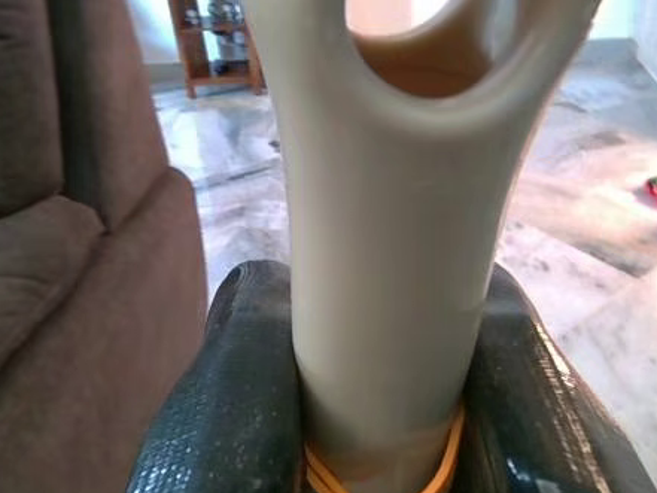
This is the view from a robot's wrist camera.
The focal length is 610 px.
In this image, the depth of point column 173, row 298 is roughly 0.89 metres.
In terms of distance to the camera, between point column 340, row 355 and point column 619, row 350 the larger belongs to point column 619, row 350.
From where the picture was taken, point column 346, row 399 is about 0.06 metres away.
